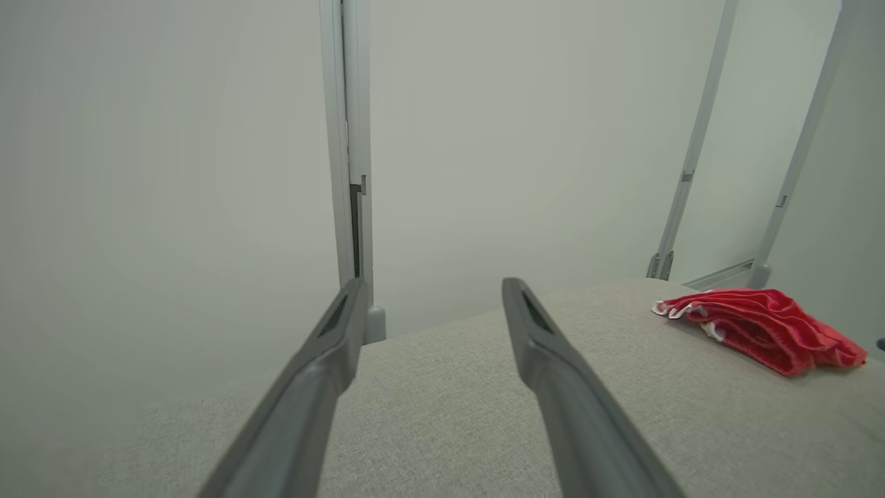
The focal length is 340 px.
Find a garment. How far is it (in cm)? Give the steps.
Location: (757, 329)
Opposite edges: (749, 356), (780, 292)
Span in the image = sqrt((780 - 749)**2 + (356 - 292)**2) = 71 px
Real span ~ 7.6 cm
Distance from the camera = focal length * real span / span in the image = 340 * 7.6 / 71 = 36.4 cm
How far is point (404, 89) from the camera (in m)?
0.574
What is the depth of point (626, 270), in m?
1.090
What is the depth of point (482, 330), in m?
0.415
